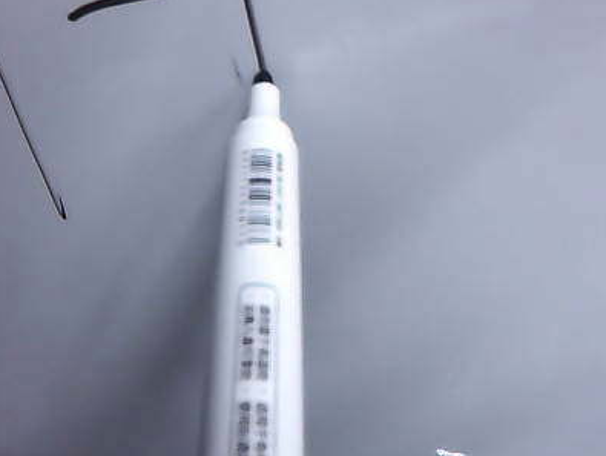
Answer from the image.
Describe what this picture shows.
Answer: A white pen or marker with printed labels points up against a plain grey surface, with thin dark lines near the top and left.
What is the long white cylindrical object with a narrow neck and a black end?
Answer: It looks like a white pen or marker.
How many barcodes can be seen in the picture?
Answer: There is one barcode.
If I'm looking through this camera, how far away is the pen seen at [255, 344], in inches?
Answer: 4.1
